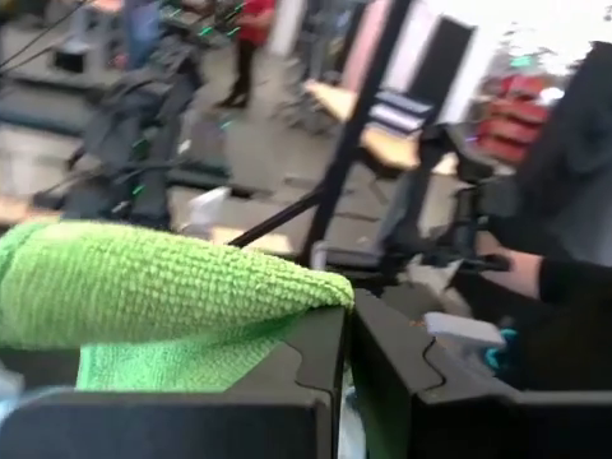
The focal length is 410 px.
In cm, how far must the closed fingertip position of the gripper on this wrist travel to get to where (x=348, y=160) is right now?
75.4

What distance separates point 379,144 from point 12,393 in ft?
7.252

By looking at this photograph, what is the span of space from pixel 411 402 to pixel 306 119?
4257 millimetres

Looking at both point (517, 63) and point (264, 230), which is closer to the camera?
point (264, 230)

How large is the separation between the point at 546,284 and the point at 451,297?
1.850m

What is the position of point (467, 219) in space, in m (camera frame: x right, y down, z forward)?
(0.312, -0.019, 0.795)

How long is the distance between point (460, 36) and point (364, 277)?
2.774 m

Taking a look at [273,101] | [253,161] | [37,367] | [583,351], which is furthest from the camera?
[273,101]

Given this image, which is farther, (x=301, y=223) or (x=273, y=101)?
(x=273, y=101)

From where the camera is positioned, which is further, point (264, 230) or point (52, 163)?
point (52, 163)

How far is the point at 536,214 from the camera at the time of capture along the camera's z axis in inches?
98.13

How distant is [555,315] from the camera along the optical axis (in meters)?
0.895

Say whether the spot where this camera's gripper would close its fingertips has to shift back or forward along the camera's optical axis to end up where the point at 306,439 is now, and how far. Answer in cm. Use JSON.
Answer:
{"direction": "back", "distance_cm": 7.5}

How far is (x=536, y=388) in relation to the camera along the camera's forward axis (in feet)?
2.836

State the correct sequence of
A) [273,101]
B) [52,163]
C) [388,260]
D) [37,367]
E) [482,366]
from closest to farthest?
[37,367] → [388,260] → [482,366] → [52,163] → [273,101]

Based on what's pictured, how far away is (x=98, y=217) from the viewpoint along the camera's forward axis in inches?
21.92

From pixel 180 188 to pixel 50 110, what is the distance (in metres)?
0.344

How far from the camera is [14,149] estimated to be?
2.448m

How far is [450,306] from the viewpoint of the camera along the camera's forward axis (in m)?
2.614

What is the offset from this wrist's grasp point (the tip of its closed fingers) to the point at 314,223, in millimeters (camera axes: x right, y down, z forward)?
(8, -33, 803)

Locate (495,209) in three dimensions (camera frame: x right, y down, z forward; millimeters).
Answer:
(353, -37, 765)

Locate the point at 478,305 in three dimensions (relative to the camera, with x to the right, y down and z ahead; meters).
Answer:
(1.022, 0.449, 2.426)

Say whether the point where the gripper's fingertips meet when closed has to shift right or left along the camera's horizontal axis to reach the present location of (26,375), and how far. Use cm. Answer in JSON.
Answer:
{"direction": "left", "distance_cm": 38.9}

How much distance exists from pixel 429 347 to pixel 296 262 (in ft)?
2.989

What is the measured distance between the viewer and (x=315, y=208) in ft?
2.947

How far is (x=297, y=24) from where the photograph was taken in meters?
4.330

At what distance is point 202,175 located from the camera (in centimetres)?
113.2
